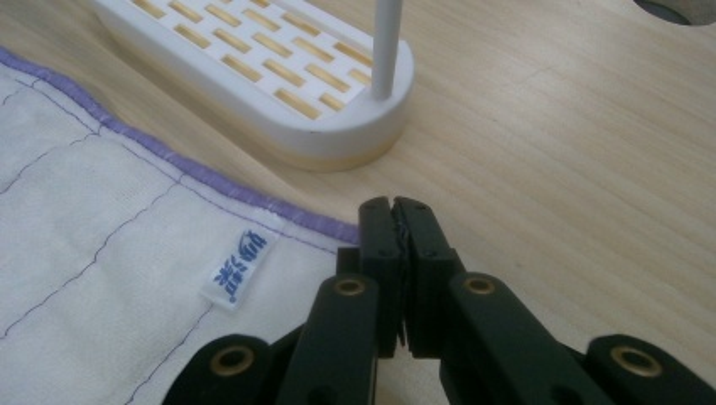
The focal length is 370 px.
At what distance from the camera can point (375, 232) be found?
86mm

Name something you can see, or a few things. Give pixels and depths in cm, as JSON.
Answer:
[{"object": "cloth", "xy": [127, 235], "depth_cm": 12.9}, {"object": "small blue label", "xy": [235, 269], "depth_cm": 12.4}]

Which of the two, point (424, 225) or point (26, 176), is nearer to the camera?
point (424, 225)

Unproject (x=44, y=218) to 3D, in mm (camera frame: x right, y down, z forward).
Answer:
(-113, 6, 132)

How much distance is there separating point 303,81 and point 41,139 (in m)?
0.11

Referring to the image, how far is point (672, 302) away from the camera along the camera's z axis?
0.12 m

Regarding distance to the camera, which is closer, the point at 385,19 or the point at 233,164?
the point at 385,19

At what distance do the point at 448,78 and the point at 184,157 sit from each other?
119mm

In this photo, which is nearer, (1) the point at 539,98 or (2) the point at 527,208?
(2) the point at 527,208

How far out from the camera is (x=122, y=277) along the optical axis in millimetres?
122

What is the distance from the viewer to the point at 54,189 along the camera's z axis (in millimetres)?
137

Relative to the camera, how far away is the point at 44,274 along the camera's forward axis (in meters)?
0.12

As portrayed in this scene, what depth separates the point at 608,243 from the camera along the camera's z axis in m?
0.13

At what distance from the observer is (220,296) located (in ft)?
0.39

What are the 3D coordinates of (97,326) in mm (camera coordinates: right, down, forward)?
(-82, 39, 115)

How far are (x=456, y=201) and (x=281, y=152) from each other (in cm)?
6.8

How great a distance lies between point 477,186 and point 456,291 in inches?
3.26

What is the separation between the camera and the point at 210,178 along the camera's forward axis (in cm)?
14.1
